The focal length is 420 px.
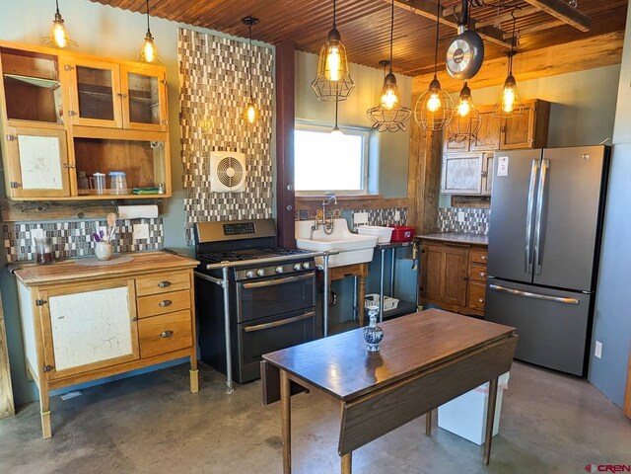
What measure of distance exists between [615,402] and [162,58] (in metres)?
4.10

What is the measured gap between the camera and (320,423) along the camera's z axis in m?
2.69

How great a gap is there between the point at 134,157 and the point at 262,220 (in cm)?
120

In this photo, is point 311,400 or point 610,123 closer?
point 311,400

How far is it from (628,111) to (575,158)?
0.44 meters

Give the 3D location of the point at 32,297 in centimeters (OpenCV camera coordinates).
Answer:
(-158, 34, 236)

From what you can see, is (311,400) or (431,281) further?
(431,281)

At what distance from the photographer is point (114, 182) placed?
2990 millimetres

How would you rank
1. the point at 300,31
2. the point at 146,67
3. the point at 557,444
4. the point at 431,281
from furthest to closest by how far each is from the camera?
the point at 431,281, the point at 300,31, the point at 146,67, the point at 557,444

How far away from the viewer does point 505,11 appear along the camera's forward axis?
3.10 m

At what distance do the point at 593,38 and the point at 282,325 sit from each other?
12.2 feet

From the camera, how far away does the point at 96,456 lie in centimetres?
234

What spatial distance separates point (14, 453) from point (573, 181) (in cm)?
408

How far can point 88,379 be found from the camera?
2.58 meters

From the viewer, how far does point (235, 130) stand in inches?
144

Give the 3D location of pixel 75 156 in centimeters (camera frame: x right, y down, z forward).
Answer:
(-162, -54, 287)

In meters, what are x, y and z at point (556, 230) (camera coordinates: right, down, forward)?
(1.90, -0.05, 3.34)

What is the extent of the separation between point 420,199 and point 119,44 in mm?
3581

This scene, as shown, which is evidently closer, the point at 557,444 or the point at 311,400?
the point at 557,444

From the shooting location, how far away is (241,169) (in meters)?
3.69

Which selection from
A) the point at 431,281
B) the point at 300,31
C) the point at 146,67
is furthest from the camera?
the point at 431,281

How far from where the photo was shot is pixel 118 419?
272 cm

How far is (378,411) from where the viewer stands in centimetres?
160
